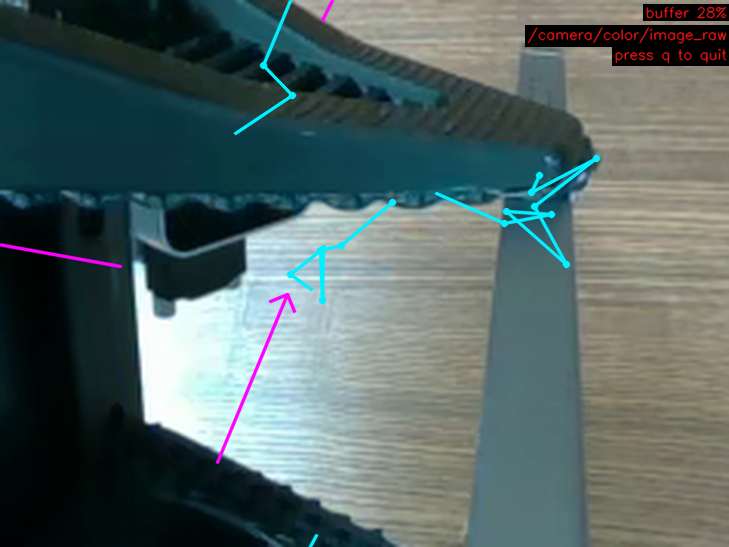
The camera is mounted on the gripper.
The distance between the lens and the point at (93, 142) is 10 centimeters.
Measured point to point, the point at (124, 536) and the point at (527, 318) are 10 centimeters apart.
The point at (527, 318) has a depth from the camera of 9 centimeters.
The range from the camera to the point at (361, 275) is 42 centimeters.
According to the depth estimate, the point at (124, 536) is 16 centimeters from the camera.
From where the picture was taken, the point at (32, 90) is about 10 centimeters away.
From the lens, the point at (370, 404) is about 39 centimeters away.
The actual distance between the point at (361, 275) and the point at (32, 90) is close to 32 centimeters.
